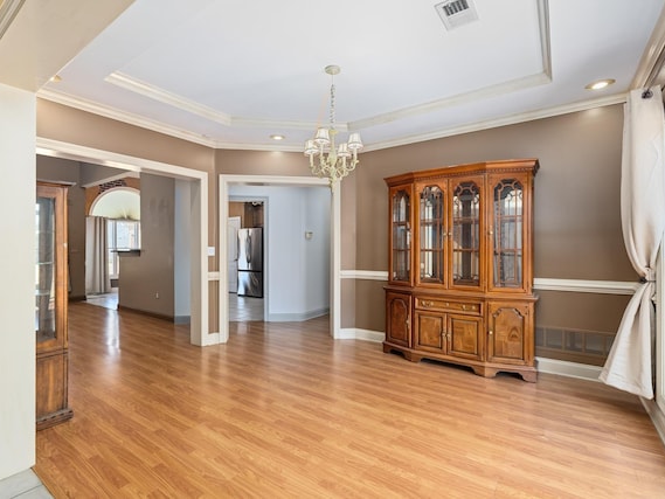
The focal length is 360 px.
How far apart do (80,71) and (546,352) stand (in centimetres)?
499

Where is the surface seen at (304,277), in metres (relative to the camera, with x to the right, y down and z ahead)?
(-0.52, 0.51, 6.43)

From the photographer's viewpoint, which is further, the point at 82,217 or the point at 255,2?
the point at 82,217

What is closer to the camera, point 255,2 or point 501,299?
point 255,2

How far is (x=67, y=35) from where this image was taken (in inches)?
57.3

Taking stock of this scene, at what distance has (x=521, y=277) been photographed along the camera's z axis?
3623mm

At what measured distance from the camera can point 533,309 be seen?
353 cm

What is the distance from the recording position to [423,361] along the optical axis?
409 cm

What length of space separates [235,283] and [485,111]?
25.5ft

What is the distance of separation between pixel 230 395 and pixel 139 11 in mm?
2862

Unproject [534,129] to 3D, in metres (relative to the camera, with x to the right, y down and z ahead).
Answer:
(2.11, -1.26, 3.82)

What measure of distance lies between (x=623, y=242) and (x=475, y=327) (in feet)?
5.02

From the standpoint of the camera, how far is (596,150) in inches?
138

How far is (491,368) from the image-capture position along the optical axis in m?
3.63

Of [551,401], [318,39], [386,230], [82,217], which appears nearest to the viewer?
[318,39]

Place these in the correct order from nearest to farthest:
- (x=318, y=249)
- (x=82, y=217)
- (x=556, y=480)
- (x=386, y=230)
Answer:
(x=556, y=480)
(x=386, y=230)
(x=318, y=249)
(x=82, y=217)

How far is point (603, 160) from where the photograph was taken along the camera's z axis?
3486 millimetres

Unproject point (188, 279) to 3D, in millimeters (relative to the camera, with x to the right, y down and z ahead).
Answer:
(-2505, 528, 6082)

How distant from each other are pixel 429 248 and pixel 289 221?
2.95m

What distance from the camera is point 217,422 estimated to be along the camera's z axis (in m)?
2.59

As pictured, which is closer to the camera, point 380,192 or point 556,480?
point 556,480

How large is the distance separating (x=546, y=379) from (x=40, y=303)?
4446mm

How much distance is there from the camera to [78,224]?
8429 mm
